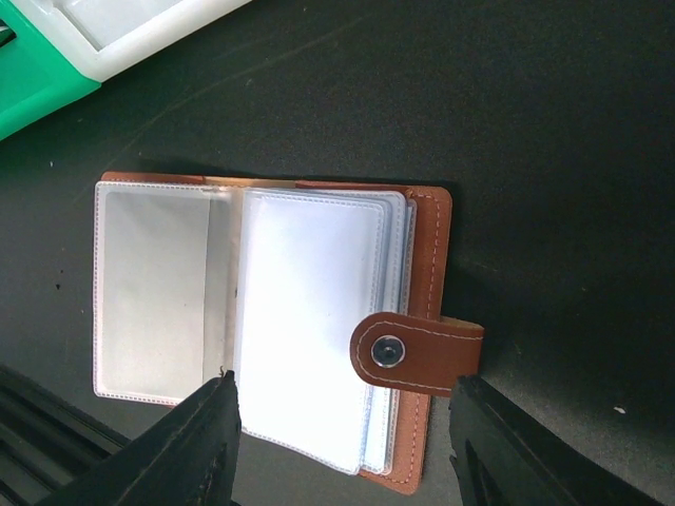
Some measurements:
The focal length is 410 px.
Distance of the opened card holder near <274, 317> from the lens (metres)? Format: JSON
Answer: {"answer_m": 0.151}
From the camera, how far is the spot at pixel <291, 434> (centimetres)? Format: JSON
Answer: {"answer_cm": 14.9}
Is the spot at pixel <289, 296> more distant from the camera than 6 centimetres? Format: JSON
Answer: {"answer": true}
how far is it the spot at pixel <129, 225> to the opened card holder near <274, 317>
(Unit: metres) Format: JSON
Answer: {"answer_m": 0.075}
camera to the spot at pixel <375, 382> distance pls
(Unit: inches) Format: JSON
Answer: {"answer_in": 4.6}
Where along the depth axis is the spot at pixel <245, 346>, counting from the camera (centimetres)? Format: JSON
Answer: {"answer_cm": 15.9}
